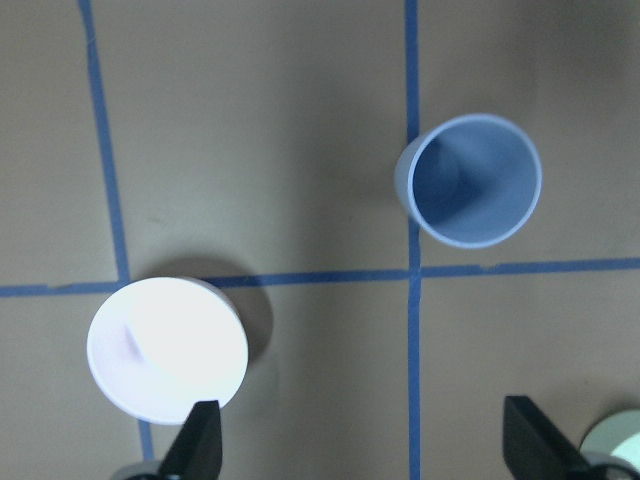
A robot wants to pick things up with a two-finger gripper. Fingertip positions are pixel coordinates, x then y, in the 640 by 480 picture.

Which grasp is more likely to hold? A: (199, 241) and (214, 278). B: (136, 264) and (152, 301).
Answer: B

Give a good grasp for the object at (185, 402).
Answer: [[209, 357], [250, 385]]

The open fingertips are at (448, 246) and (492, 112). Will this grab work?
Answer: Yes

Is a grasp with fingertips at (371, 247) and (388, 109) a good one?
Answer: No

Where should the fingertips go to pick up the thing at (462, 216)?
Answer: [[443, 245], [477, 108]]

